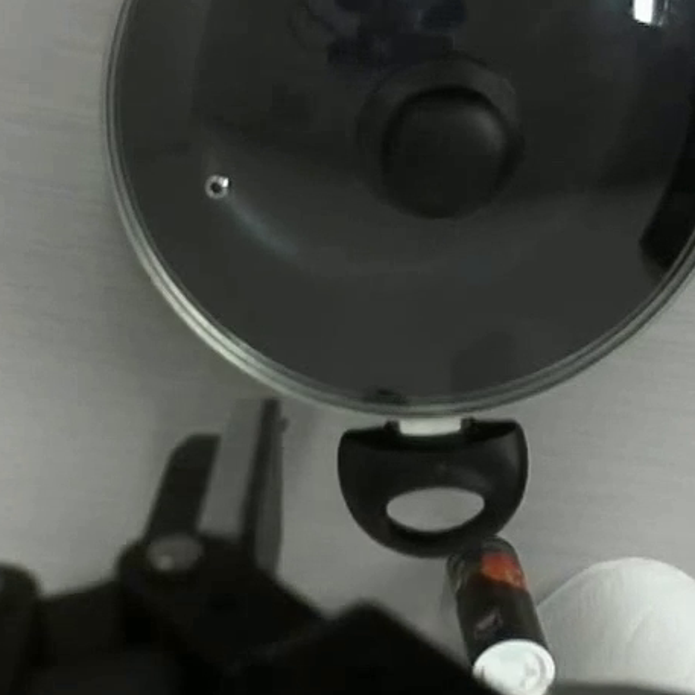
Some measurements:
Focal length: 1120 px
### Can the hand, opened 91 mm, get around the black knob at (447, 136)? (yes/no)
Yes

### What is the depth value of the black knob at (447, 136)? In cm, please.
39.8 cm

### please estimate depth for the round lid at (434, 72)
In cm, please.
41.7 cm

